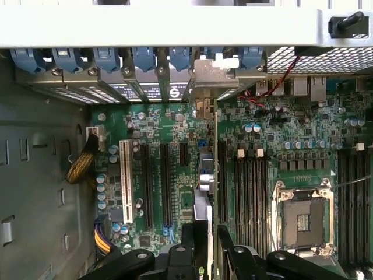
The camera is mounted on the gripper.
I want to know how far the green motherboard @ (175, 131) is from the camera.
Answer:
roughly 24.9 centimeters
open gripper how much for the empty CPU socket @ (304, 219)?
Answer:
roughly 4.9 centimeters
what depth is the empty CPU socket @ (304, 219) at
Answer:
roughly 26.4 centimeters
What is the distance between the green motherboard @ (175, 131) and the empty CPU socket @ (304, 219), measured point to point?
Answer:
roughly 18.0 centimeters
